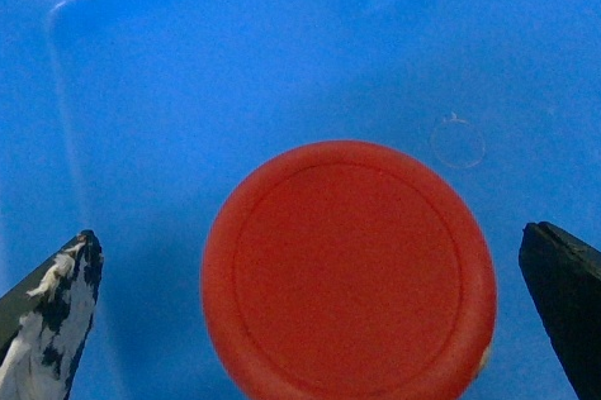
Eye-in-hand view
Prompt: Figure out if the end effector must move up or down in its own image frame to point at the tray.
Response: up

Prompt: How far apart are the fingertips and the red button (inches)? Just the number.
Response: 1.3

Prompt: distance left right from fingers to the tray (inches)? Just the number. Count left as positive.
Response: 1.8

Prompt: How much reach is still needed along the approach axis to get level with the tray (inches)? Just the number.
Response: 4.0

